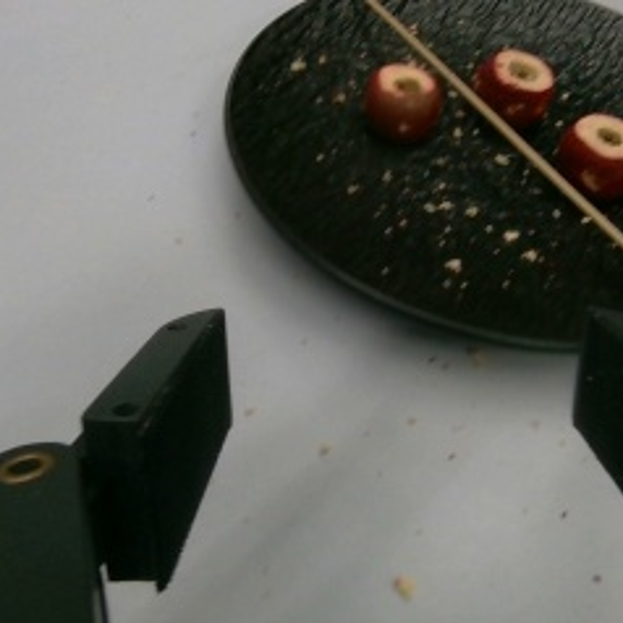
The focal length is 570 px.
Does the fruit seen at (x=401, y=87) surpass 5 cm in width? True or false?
false
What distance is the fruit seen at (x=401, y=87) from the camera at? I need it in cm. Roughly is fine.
22
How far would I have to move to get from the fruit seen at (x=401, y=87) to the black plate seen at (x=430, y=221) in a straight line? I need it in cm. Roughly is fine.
6
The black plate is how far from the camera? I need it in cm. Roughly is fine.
20
